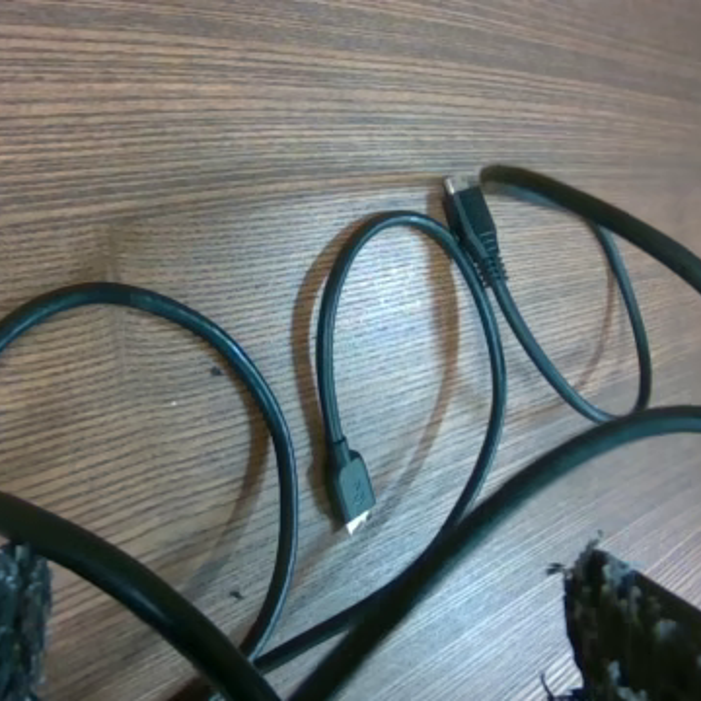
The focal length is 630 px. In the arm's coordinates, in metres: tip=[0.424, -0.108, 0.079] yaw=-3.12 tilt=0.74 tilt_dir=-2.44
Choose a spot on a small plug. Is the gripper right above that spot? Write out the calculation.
Small plug: pixel (345, 468)
Where the gripper would land: (113, 469)
Offset right in the image ≈ 0.077 m
Offset up in the image ≈ -0.008 m
Image right, in the arm's axes = (cos(yaw), sin(yaw)) = (cos(-3.12), sin(-3.12)) = (-1.000, -0.022)
Image up, in the arm's axes = (-sin(yaw), cos(yaw)) = (0.022, -1.000)
Move = offset right · image right + offset up · image up = 0.077 · (-1.000, -0.022) + (-0.008) · (0.022, -1.000) = (-0.077, 0.006) m
Target = tip + move = (0.424, -0.108) + (-0.077, 0.006) = (0.347, -0.102) m
Distance to move = √((-0.077)² + 0.006²) = 0.077 m
Lined up (within 0.02 m)? 0.077 ≥ 0.02, so no
